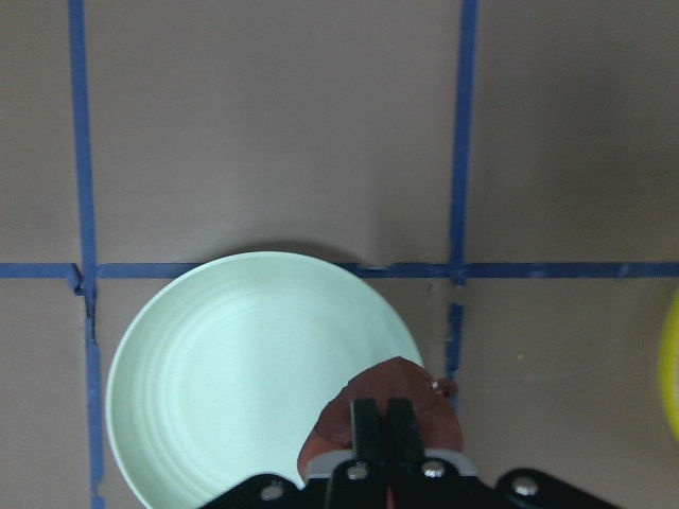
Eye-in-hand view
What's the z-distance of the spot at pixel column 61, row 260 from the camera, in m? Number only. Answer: 0.325
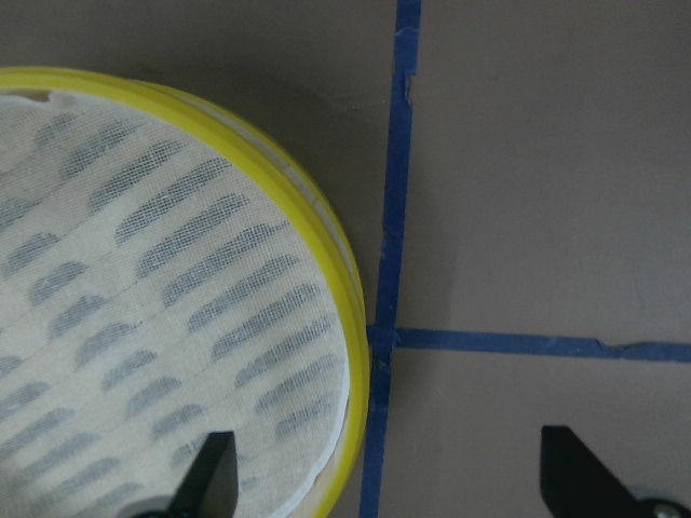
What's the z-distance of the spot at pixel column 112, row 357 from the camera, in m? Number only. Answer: 0.217
